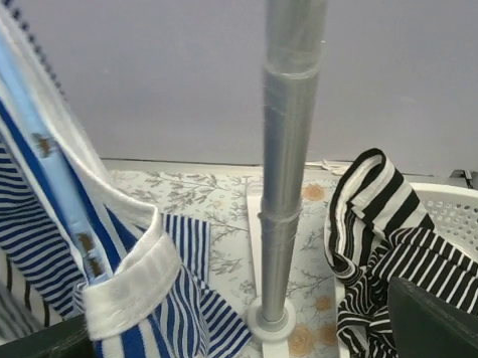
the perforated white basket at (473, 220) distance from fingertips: 17 in
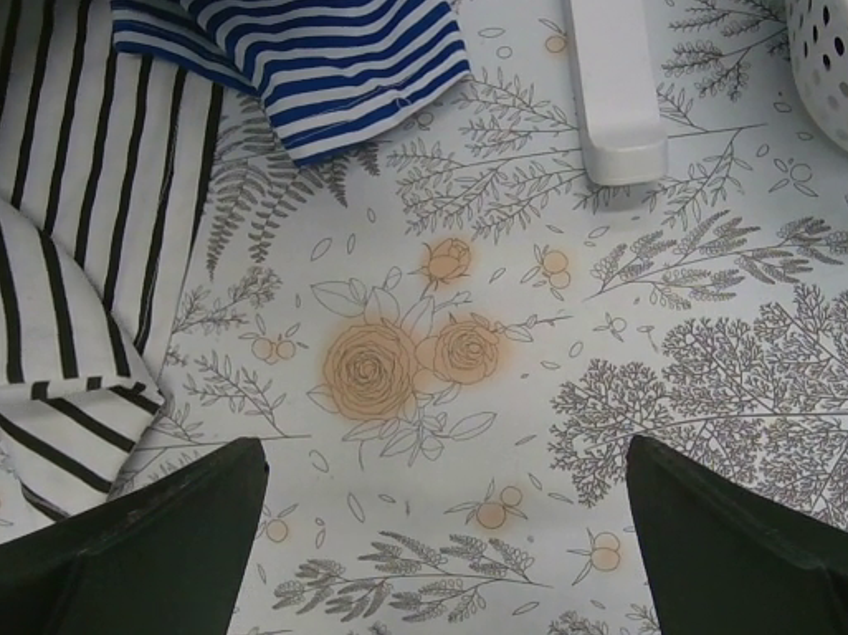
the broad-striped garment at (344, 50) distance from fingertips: 8 in
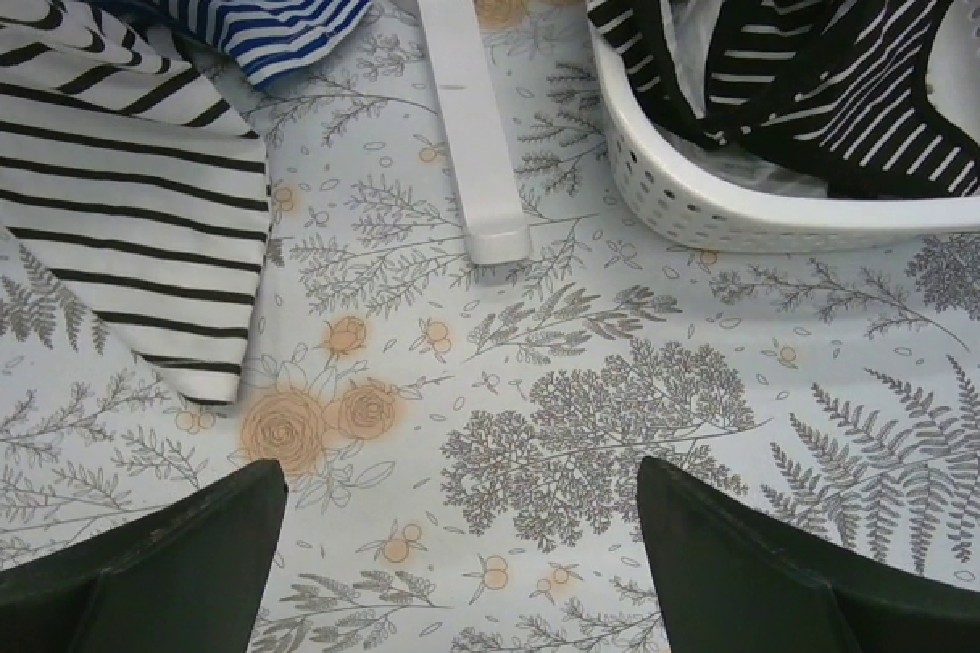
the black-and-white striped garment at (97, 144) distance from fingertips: 12 in
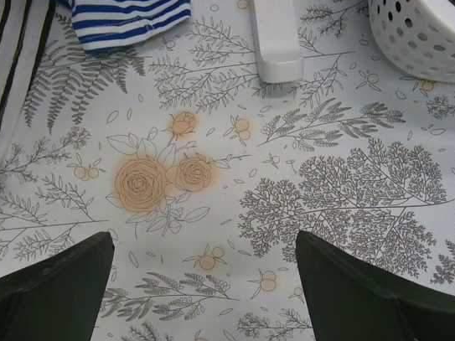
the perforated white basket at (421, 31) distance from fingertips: 7 in
